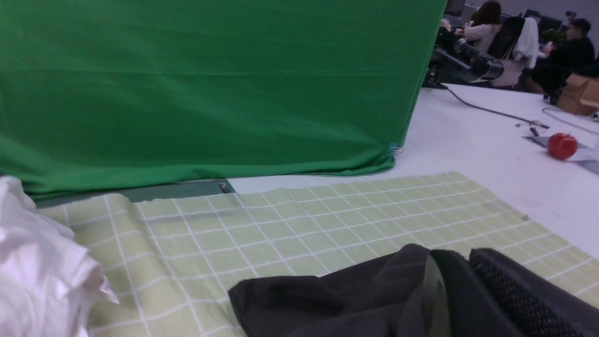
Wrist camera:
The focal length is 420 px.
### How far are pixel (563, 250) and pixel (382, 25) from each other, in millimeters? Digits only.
526

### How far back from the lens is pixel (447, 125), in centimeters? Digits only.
133.5

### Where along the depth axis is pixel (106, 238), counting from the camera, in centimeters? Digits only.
49.8

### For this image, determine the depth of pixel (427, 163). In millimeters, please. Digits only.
1010

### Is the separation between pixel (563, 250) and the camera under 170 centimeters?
Yes.

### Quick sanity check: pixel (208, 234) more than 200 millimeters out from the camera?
Yes.

